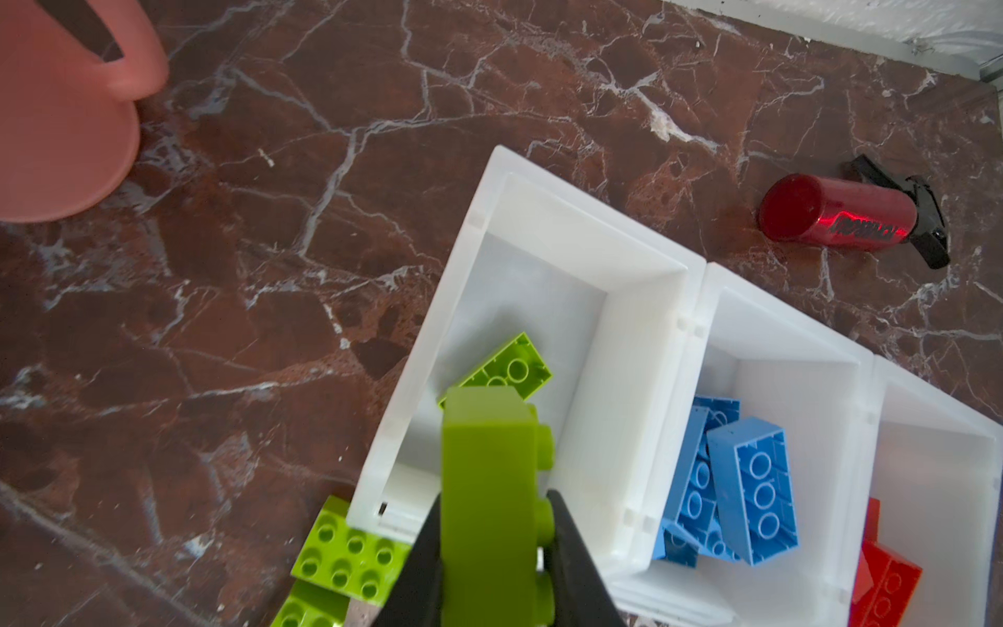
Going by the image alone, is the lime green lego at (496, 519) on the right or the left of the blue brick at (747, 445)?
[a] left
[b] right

[a] left

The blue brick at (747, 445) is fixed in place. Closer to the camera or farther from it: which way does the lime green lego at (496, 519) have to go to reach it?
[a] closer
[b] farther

[b] farther

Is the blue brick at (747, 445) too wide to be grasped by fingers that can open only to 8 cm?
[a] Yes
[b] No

[b] No

